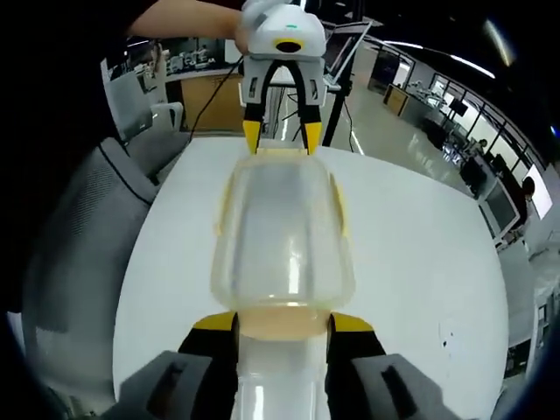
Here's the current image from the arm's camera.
Of point <299, 327> and point <373, 191>, the shallower in depth is point <299, 327>.
Of point <395, 96> and point <346, 278>, the shallower in depth is point <346, 278>.
Of point <339, 299> and point <174, 153>, the shallower in depth is point <339, 299>.
A string stretched from point <299, 327> to point <346, 278> would measure 16.9 centimetres.
Along the camera's viewing axis, point <146, 244> is 25.1 centimetres out.
From point <395, 96> to point <373, 191> it is 475.8 centimetres.
The 3D distance between point <174, 153> and point <339, 299> comes to 109.8 centimetres.
